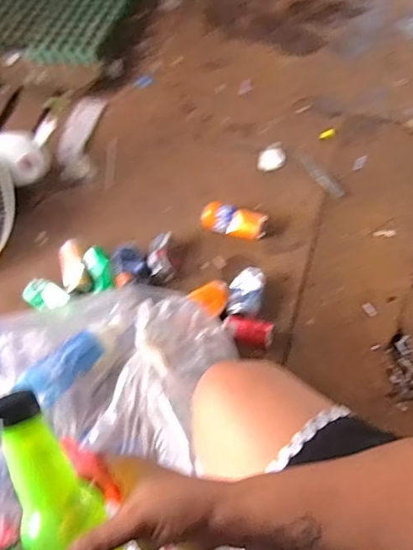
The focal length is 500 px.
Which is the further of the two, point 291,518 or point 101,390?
point 101,390

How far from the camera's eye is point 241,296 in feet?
3.645

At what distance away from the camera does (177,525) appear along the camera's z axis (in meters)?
0.299

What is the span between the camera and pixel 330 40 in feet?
5.343

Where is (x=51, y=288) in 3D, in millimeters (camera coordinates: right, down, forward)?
(-353, 35, 1150)

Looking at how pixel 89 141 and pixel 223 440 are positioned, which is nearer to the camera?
pixel 223 440

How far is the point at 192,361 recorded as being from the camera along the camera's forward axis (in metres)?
0.893

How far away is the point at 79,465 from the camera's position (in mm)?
349

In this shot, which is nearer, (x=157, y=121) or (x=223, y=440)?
(x=223, y=440)

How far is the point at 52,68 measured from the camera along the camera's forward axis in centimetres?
152.3

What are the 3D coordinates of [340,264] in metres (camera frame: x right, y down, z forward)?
(0.312, -0.019, 1.177)

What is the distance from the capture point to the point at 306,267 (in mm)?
1171

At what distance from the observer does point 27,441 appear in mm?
308

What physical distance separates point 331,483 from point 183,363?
593mm

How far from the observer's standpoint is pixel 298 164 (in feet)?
4.406

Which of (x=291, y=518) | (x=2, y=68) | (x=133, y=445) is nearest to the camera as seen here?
(x=291, y=518)

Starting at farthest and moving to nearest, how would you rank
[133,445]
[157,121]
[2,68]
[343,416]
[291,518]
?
[2,68] → [157,121] → [133,445] → [343,416] → [291,518]

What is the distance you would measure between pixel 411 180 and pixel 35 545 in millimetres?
1246

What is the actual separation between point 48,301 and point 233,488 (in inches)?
35.58

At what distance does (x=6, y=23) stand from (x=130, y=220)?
80.1 centimetres

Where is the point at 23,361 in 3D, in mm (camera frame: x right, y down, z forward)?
(-318, 153, 859)

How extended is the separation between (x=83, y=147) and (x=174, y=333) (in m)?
0.710

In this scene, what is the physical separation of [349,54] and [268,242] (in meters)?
0.803
